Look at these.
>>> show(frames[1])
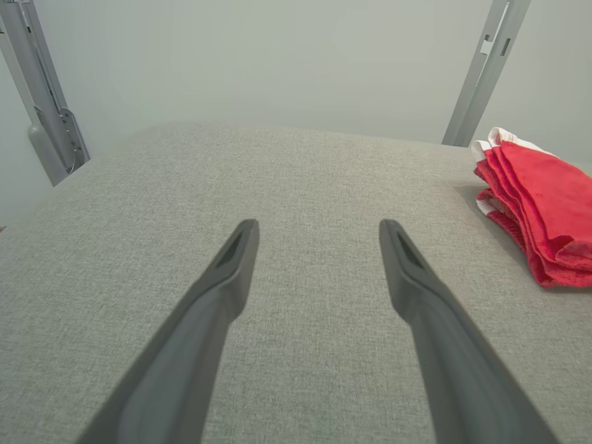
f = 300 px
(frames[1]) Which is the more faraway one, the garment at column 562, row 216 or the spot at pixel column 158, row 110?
The spot at pixel column 158, row 110.
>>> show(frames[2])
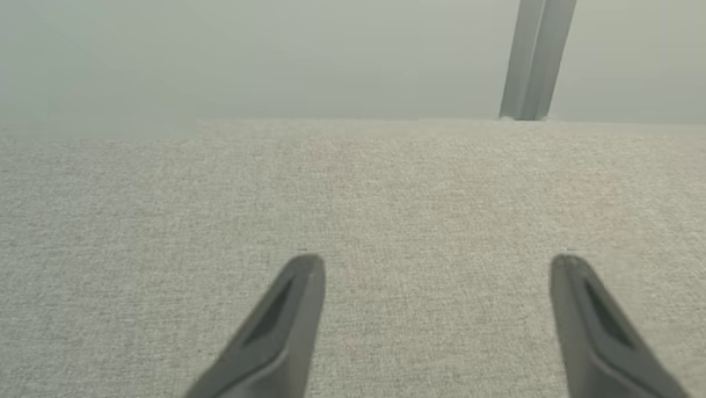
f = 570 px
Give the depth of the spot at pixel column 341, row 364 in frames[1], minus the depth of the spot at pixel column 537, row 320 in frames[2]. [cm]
-5.9 centimetres.
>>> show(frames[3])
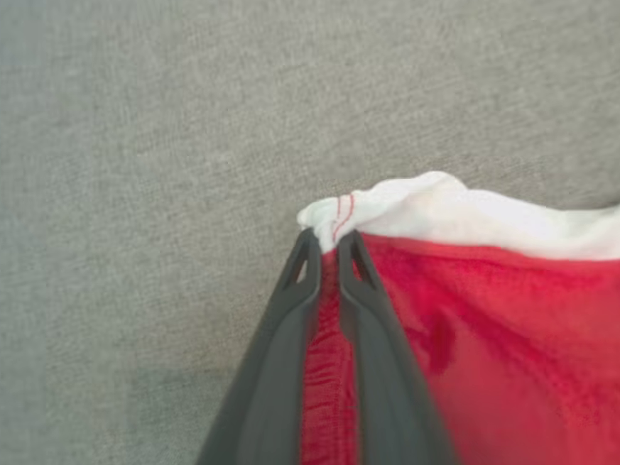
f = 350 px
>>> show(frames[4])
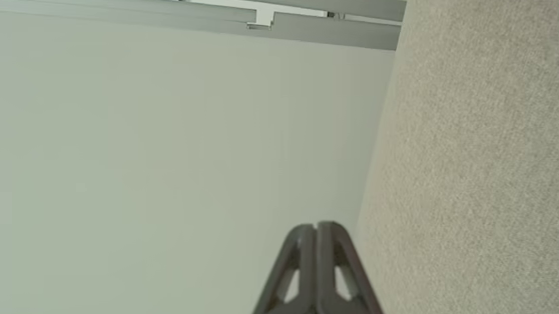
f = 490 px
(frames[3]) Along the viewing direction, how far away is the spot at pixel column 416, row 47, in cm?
13.1 centimetres.
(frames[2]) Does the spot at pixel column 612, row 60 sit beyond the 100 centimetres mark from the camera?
Nope.
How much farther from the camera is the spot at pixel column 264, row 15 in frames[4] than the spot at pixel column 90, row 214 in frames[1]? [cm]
46.6 centimetres.
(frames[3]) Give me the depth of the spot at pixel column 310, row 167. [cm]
13.3 centimetres.
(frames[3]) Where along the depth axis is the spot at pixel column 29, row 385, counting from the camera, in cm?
14.6 centimetres.
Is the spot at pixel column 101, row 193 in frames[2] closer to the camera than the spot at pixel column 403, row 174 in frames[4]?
Yep.
